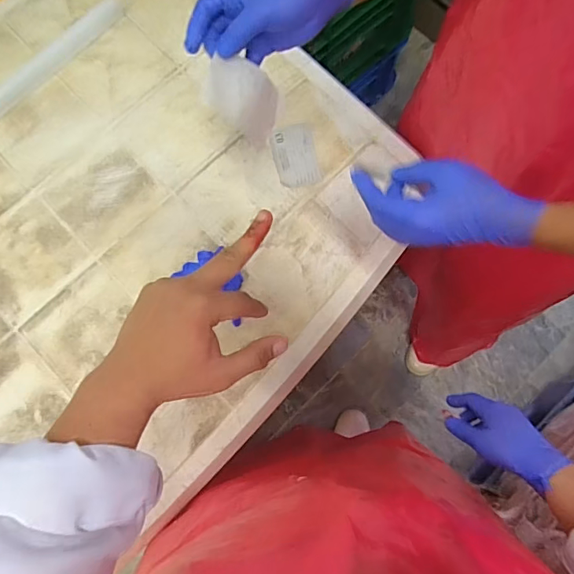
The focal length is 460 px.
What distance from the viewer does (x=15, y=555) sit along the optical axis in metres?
0.272

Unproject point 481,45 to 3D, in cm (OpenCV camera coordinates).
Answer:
(21.7, -27.0, 51.0)

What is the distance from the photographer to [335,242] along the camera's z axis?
2.509 feet

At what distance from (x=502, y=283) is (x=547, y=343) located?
1.748ft

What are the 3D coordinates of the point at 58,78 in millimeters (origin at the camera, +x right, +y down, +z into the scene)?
(-415, -378, 828)

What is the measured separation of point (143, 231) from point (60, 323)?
19.9 centimetres

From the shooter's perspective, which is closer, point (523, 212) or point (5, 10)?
point (523, 212)

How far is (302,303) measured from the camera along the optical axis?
0.748m

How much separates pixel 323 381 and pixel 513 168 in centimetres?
96.2

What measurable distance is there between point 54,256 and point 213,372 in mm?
549

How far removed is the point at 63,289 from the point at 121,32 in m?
0.489

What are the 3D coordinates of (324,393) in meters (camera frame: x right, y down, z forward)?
(0.114, 0.325, 1.388)

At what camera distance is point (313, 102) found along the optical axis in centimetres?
81.2

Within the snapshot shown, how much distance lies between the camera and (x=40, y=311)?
743mm

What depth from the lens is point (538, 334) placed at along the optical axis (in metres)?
1.399

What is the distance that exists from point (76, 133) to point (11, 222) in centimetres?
19.0

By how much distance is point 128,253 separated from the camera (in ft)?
2.505

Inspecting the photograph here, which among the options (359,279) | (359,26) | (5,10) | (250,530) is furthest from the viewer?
(359,26)

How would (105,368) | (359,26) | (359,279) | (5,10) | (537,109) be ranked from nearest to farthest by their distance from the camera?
(105,368) → (537,109) → (359,279) → (5,10) → (359,26)

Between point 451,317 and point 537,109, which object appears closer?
point 537,109

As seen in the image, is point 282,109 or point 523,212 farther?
point 282,109

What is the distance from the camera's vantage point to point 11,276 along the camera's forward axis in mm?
752

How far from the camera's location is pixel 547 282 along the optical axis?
963mm
